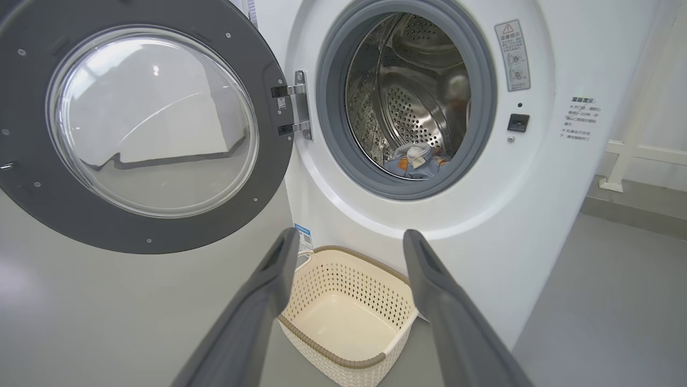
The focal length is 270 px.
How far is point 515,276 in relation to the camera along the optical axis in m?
0.39

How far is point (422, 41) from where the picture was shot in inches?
24.51

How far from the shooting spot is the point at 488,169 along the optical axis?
1.233 feet

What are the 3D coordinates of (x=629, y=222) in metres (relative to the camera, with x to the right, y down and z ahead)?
(0.969, 0.106, 0.853)

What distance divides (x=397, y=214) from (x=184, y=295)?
0.60m

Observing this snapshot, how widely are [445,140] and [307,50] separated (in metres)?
0.44

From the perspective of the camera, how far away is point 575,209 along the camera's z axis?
31.3 cm

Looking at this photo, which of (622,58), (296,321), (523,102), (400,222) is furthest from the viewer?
(296,321)

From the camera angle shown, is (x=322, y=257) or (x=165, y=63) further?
(x=322, y=257)

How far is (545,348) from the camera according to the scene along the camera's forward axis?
508mm

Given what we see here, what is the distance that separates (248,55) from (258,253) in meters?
0.58

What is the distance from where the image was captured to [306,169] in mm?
600

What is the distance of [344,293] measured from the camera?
25.60 inches

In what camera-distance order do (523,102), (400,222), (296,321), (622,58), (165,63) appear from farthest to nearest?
(296,321)
(400,222)
(165,63)
(523,102)
(622,58)

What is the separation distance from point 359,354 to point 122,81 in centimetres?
61.2

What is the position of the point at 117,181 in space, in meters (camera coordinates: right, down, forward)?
(-0.336, -0.013, 0.386)

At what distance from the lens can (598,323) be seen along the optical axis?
0.55 m

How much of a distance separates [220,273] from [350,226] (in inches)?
17.18

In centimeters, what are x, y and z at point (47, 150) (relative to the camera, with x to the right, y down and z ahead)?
(-39.1, -5.4, 33.1)

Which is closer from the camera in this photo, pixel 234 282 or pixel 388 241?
pixel 388 241

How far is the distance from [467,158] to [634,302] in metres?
0.62

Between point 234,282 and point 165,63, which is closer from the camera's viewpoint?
point 165,63

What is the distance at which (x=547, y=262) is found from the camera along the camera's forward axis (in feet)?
1.17
